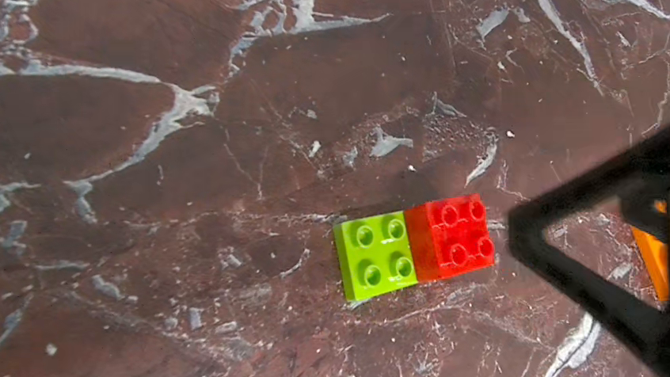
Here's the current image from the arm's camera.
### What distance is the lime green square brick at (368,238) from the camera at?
Approximately 23.2 centimetres.

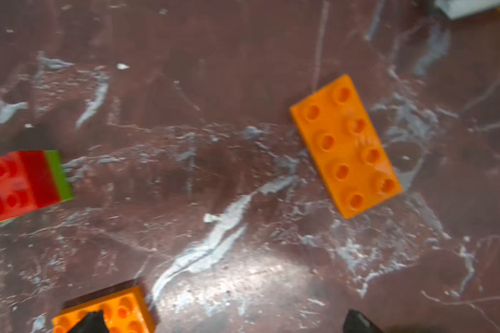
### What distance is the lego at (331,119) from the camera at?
Approximately 12.8 centimetres.

